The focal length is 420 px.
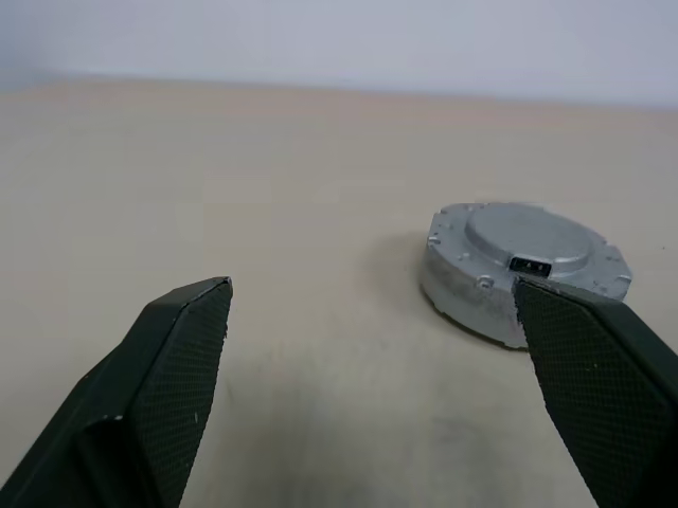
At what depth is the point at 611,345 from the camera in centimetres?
6.7

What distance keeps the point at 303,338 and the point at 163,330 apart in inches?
4.37

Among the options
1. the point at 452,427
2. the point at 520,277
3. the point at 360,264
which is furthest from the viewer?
the point at 360,264

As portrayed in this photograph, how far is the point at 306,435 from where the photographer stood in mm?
138

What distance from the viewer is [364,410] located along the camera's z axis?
148mm

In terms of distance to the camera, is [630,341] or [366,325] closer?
[630,341]

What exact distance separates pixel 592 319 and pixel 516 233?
0.403ft

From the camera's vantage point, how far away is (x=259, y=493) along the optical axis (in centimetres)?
11.9

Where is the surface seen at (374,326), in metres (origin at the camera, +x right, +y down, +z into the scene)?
(0.016, 0.032, 0.187)

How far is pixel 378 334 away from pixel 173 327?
124mm

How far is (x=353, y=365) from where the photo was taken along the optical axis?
6.54 inches

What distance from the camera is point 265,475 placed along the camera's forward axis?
0.405 feet

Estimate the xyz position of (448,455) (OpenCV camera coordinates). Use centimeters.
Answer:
(3.5, 6.4, 13.2)

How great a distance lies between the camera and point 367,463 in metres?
0.13

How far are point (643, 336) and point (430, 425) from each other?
9.0 cm

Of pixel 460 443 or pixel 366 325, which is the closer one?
pixel 460 443

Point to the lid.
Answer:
(525,271)

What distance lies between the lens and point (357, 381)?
6.27 inches
